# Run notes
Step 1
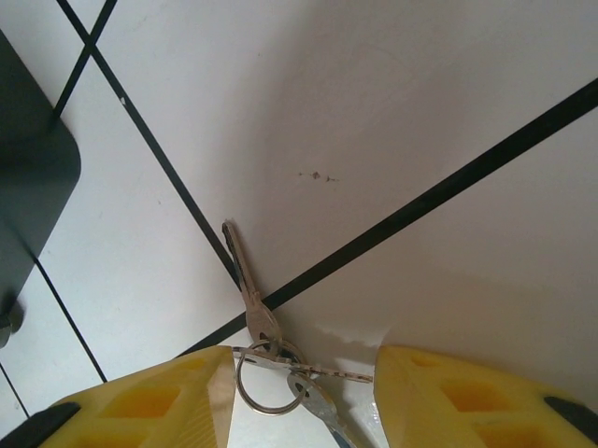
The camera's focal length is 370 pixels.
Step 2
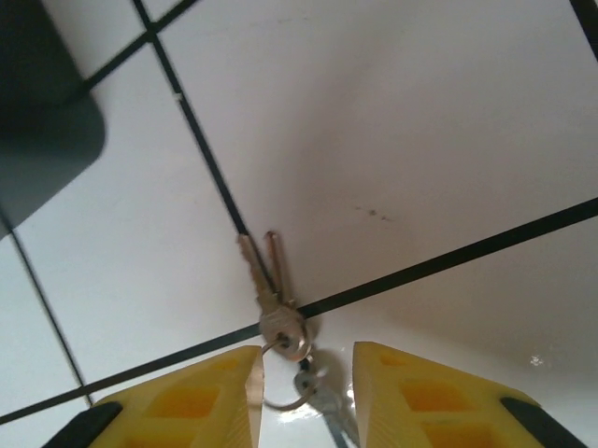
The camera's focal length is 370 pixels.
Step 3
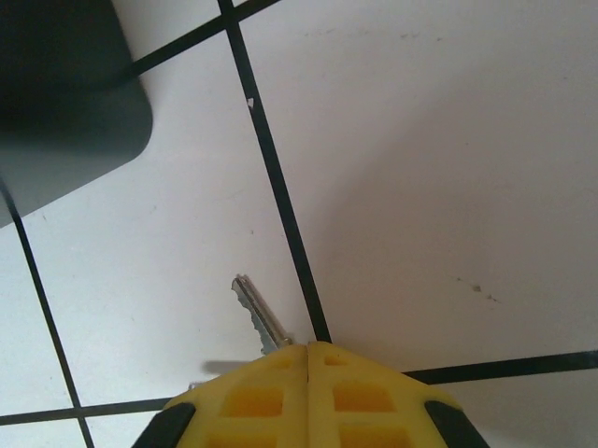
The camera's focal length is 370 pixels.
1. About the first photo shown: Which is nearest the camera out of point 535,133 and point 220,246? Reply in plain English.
Point 535,133 and point 220,246 differ in depth, and the closer of them is point 535,133.
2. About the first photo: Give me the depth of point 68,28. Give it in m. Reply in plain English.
The camera is separated from point 68,28 by 0.120 metres.
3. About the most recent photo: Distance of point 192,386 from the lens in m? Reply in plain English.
The z-distance from the camera to point 192,386 is 0.113 metres.
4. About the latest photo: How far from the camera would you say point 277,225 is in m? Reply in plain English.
The camera sees point 277,225 at a depth of 0.097 metres.
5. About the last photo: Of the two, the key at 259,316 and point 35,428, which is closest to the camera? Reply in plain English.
Comparing the key at 259,316 with point 35,428, the nearer to the camera is the key at 259,316.
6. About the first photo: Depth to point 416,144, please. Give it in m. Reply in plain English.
The distance from the camera to point 416,144 is 0.075 metres.
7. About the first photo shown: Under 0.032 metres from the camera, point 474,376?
nope
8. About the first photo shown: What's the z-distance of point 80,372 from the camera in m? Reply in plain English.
Seen from the camera, point 80,372 lies at a depth of 0.169 metres.
